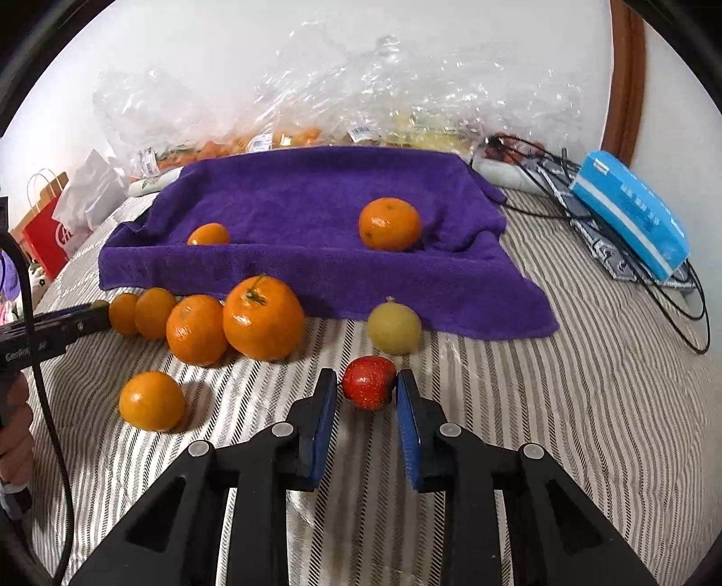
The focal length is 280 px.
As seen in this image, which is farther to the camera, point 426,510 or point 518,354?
point 518,354

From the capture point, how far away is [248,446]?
6.9 cm

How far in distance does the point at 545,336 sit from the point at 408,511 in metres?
0.13

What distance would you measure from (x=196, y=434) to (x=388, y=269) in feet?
0.43

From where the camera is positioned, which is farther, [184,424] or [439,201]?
[439,201]

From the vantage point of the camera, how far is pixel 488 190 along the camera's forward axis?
0.25 meters

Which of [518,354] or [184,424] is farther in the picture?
[518,354]

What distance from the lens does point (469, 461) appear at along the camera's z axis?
0.204ft

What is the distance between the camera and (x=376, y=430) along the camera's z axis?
4.64 inches

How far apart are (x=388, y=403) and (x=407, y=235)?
10.7cm

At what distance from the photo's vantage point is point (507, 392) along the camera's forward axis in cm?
12.6

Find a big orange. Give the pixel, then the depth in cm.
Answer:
(263, 318), 12.0 cm

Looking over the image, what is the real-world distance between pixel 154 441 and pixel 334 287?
137mm

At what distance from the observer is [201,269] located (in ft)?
0.52

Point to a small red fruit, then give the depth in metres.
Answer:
(369, 382), 0.110 metres

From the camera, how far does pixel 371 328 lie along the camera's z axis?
0.14 metres

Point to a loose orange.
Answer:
(152, 400)

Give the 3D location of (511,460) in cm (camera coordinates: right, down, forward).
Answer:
(4.1, 4.4, 6.2)

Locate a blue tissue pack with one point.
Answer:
[630, 214]

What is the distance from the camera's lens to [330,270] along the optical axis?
0.478ft

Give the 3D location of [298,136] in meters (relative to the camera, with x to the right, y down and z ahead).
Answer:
(-0.100, -0.250, 0.344)
